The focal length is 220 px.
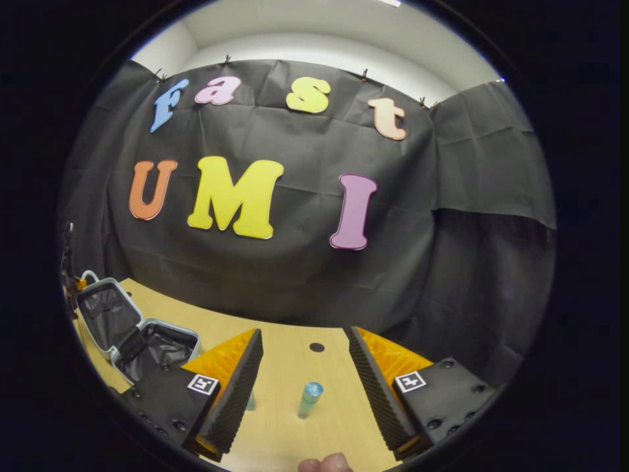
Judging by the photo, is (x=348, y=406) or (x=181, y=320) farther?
(x=181, y=320)

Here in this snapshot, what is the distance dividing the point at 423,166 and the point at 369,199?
16.62 inches

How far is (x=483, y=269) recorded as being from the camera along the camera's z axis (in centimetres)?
69.0

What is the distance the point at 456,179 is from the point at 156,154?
4.665 ft

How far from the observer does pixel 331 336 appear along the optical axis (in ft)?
2.562

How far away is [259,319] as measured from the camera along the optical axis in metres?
0.834

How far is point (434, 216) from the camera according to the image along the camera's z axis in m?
0.967

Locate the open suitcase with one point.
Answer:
(139,332)

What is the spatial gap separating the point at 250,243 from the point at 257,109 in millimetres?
697

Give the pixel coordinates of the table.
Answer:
(280, 432)

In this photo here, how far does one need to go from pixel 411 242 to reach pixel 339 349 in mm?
620

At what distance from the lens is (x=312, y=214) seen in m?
0.822

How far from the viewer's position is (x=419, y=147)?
0.926 metres

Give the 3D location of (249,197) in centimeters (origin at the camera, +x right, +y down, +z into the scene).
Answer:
(-24.8, -17.5, 80.4)

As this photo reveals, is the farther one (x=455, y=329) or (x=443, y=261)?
(x=443, y=261)

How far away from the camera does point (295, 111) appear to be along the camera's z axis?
0.838 m

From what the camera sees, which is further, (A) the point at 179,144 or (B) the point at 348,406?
(A) the point at 179,144

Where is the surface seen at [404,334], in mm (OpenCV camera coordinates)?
(498, 583, 971)

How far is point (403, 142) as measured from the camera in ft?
2.953

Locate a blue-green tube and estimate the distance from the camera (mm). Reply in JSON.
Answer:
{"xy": [309, 399], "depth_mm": 286}
